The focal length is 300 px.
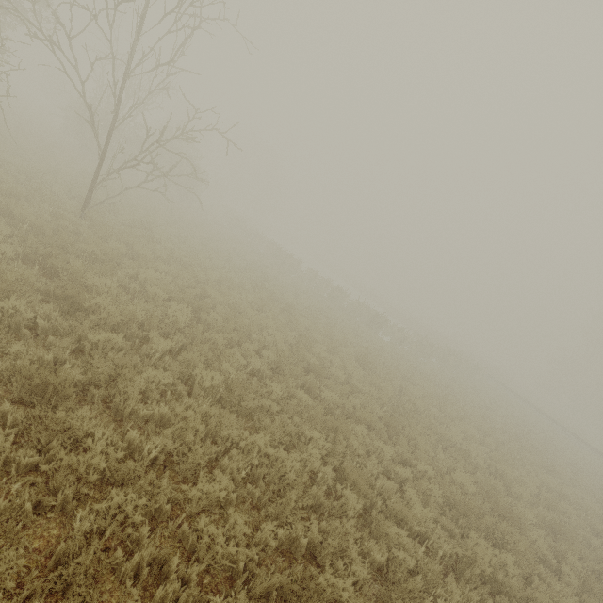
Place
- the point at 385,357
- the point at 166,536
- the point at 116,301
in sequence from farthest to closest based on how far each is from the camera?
the point at 385,357 → the point at 116,301 → the point at 166,536

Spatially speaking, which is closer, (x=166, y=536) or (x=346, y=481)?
(x=166, y=536)

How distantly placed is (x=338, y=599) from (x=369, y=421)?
15.9 ft

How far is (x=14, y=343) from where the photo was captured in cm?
473

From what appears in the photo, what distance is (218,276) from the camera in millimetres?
13781

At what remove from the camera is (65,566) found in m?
3.06

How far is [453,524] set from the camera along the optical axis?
6.73m

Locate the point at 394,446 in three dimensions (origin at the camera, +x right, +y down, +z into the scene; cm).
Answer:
(267, 416, 866)

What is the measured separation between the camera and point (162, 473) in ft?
14.8

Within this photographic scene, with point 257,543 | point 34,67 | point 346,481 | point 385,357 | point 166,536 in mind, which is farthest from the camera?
point 34,67

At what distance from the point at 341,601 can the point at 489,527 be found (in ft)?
16.7

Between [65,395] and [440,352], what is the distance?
97.8 feet

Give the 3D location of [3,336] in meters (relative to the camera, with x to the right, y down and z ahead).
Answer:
(-4.74, 0.56, 4.79)

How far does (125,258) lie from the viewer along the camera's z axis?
10297 mm

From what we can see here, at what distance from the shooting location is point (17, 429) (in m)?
3.80

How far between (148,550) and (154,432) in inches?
64.9

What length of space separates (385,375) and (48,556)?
1303cm

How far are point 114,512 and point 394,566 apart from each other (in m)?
4.60

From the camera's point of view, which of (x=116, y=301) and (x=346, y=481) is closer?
(x=346, y=481)

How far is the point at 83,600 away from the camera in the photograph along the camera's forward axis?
277 cm

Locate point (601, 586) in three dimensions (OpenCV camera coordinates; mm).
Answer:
(7088, 6732, 7121)

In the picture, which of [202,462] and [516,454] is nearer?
[202,462]
